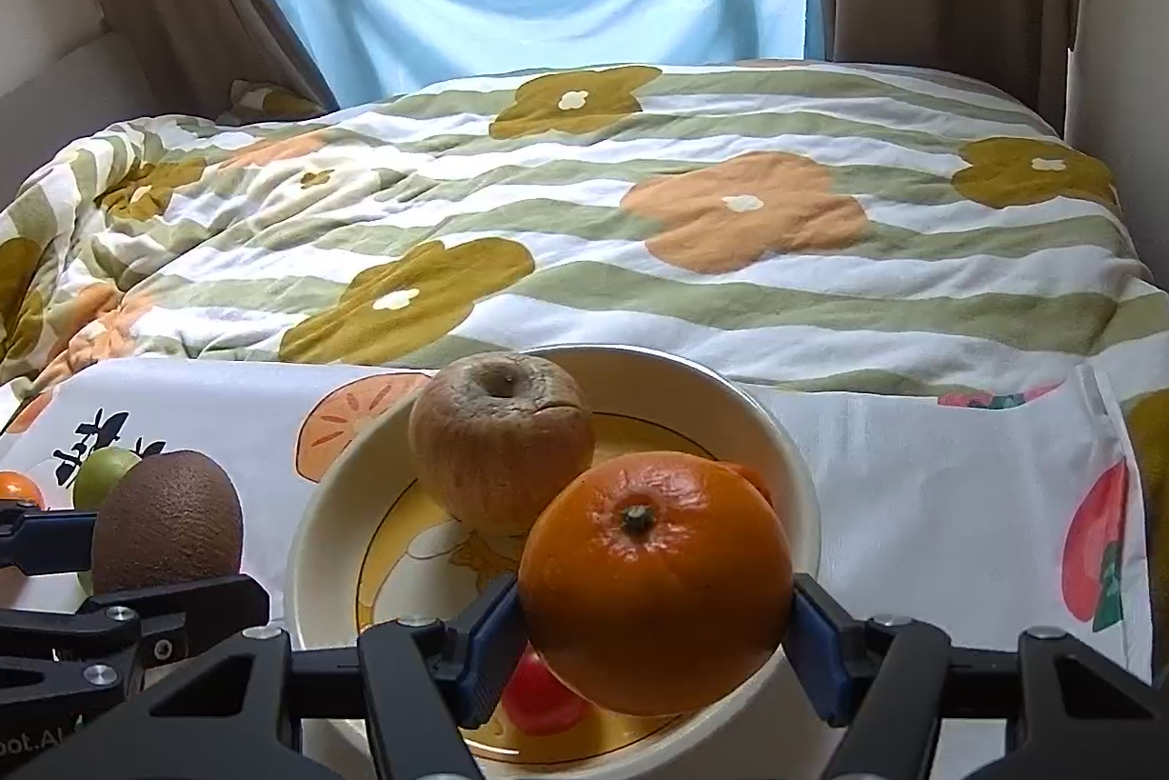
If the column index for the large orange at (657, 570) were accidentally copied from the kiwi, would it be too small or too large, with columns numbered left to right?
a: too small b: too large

a

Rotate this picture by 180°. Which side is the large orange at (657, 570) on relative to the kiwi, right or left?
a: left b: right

a

